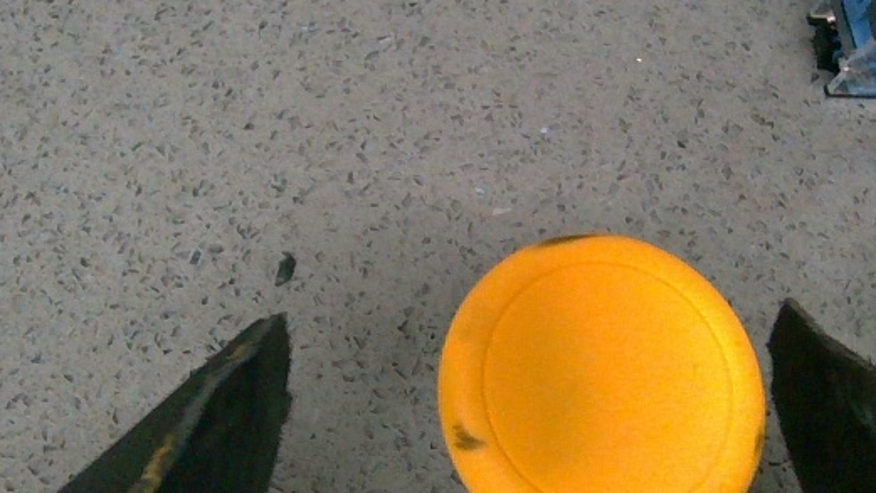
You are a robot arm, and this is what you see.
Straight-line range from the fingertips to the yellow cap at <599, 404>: 2.6 cm.
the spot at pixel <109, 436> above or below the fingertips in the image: Below.
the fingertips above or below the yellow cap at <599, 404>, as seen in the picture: Above.
